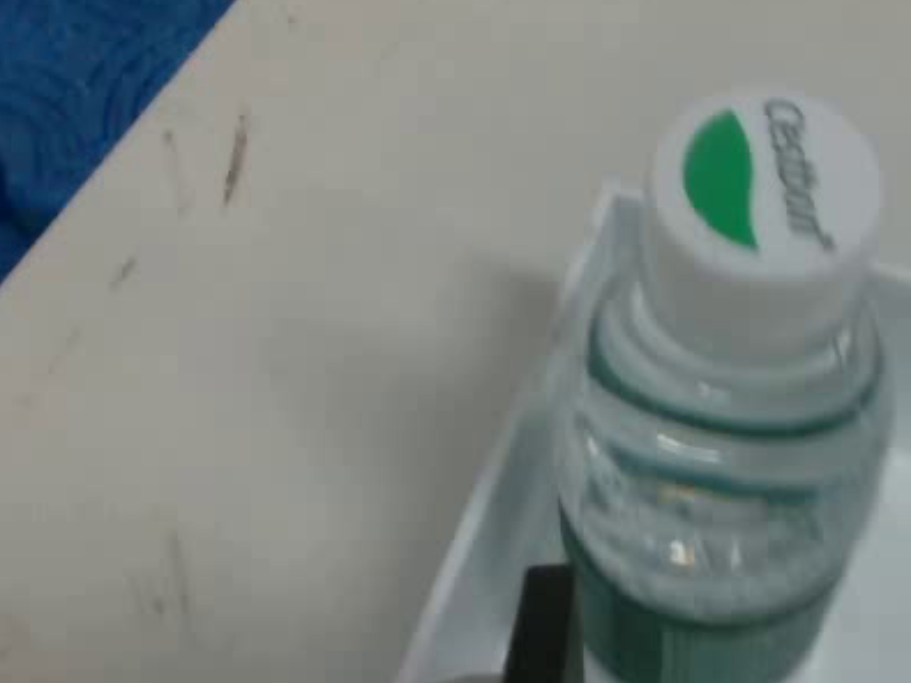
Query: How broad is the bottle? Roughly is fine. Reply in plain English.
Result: Just about 54 millimetres.
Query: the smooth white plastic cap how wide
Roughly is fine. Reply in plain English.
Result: Best guess: 31 millimetres.
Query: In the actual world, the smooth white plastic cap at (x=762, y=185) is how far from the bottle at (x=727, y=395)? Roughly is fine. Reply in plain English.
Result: Just about 34 millimetres.
